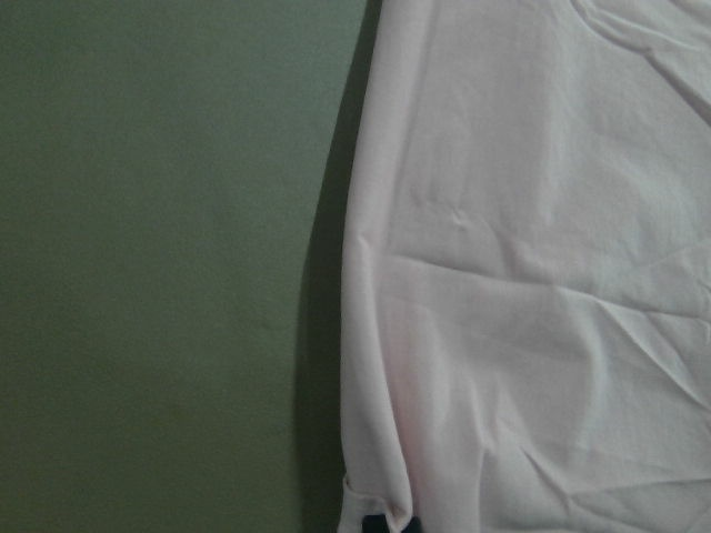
the spot at pixel <408, 23> camera distance - 8 inches
camera-nearest of the spot at pixel <659, 250> and the spot at pixel <460, 358> - the spot at pixel <460, 358>
the spot at pixel <280, 235> camera distance - 7 inches
point-to-point distance the spot at pixel <368, 99>–the spot at pixel <460, 358> - 4 inches
depth to the spot at pixel <368, 99> - 7 inches
the spot at pixel <557, 320> z-depth - 8 inches
estimated depth of the spot at pixel <684, 122> - 9 inches
